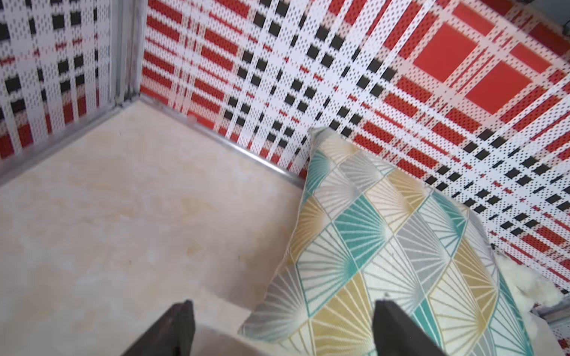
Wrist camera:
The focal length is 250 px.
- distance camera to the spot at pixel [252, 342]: 13.0 in
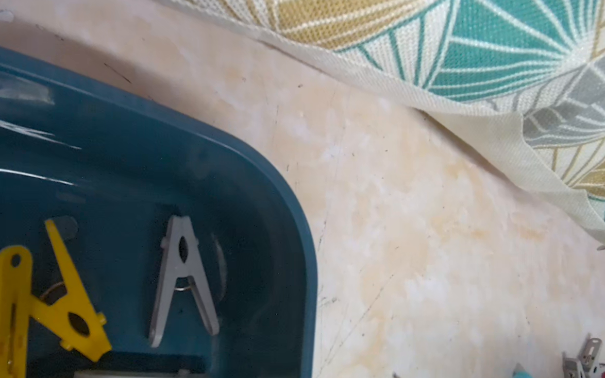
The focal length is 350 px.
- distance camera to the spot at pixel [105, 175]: 5.9 in
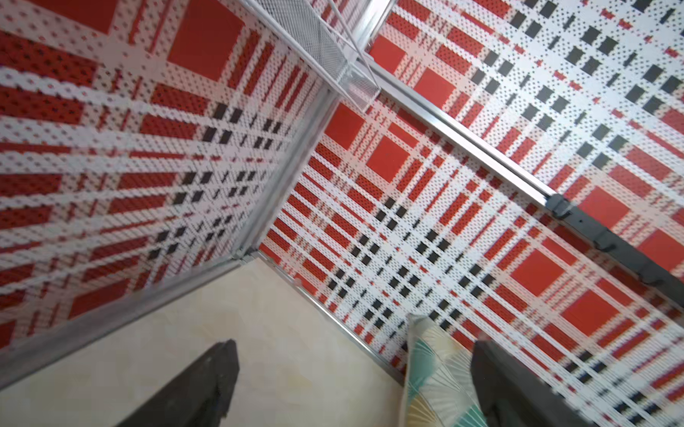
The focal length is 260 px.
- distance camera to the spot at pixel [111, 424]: 10.6 in
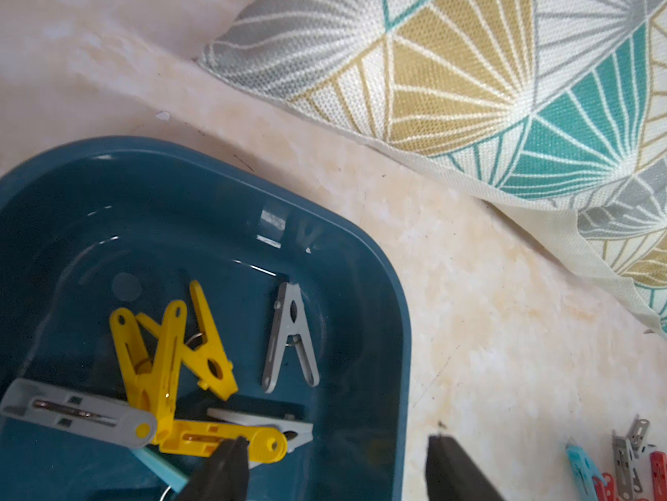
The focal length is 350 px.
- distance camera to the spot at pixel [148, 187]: 5.5 in
